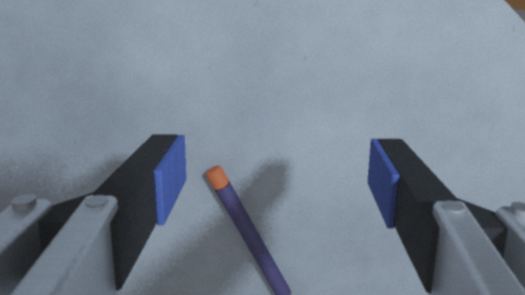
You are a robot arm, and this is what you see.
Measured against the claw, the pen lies left.
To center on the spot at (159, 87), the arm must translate left.
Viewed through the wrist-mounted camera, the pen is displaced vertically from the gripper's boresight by seventy-three millimetres down.
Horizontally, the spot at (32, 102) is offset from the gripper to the left.
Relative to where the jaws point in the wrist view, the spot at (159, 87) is eight millimetres up.
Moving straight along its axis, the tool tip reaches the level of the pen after seventy-two millimetres.
